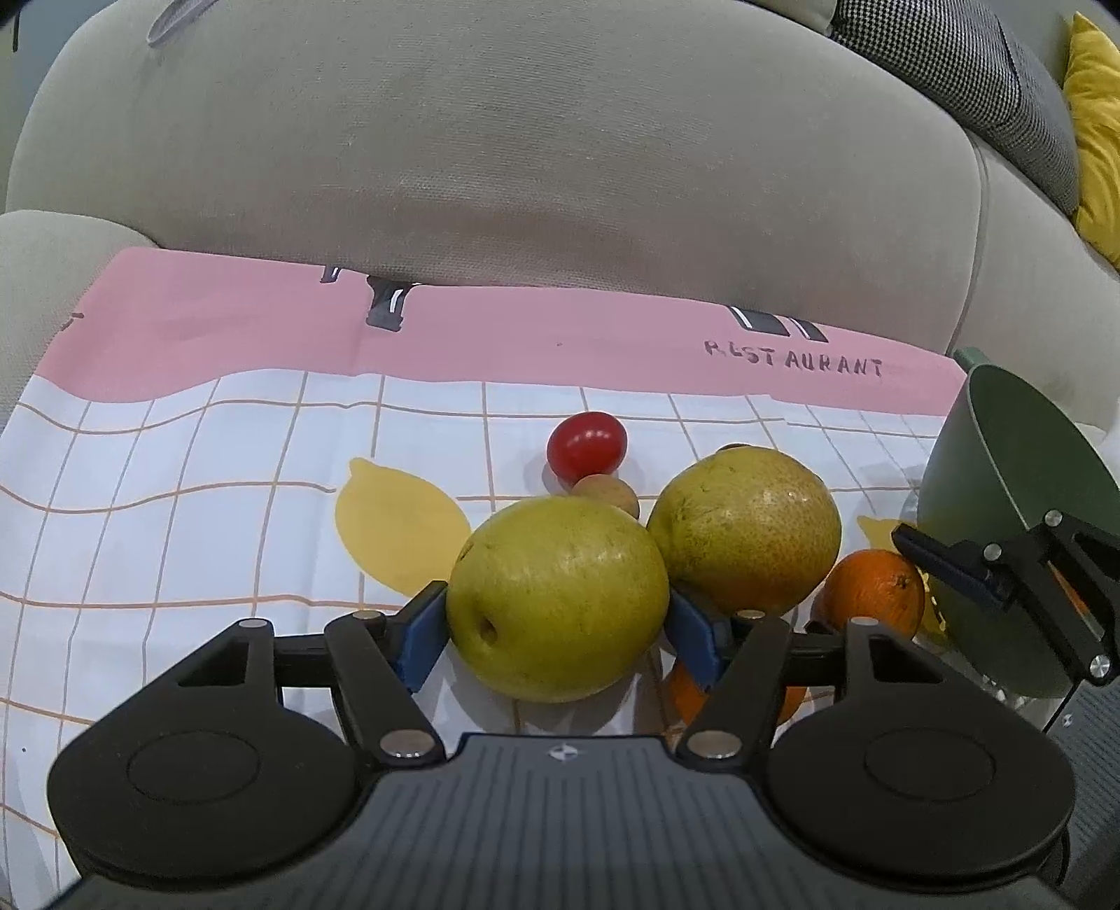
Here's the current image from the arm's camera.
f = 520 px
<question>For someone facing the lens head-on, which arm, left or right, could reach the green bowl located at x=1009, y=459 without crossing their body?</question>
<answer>left</answer>
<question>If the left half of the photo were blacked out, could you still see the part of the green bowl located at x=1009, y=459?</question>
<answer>yes</answer>
